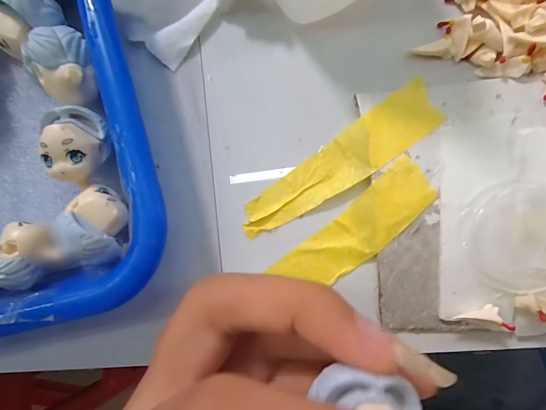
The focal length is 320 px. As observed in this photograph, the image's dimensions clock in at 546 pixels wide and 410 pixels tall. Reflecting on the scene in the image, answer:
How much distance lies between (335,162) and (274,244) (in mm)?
41

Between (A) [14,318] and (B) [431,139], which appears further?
(B) [431,139]

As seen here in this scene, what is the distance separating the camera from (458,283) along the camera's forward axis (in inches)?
4.67

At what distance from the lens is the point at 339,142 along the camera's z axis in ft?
0.427

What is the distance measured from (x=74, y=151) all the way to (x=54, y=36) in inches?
1.65

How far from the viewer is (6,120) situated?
0.418 feet

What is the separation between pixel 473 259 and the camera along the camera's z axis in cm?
11.9

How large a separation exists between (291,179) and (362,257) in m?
0.041

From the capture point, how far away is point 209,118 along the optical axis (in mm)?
135

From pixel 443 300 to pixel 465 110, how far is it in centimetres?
7.0

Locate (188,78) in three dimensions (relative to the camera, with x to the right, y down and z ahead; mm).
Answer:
(-37, -53, 137)

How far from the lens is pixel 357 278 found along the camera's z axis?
12.5 cm

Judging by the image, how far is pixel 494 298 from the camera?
11.8cm

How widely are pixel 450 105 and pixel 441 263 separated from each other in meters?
0.058

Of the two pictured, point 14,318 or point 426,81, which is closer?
point 14,318

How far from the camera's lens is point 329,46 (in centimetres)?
13.7

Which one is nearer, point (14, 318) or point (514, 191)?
point (14, 318)

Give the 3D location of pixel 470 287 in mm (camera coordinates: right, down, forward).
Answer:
(69, 30, 118)

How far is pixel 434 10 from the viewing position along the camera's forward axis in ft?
0.448

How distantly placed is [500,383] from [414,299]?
21.1 centimetres

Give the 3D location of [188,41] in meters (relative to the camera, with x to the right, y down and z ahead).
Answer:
(-0.036, -0.068, 0.136)
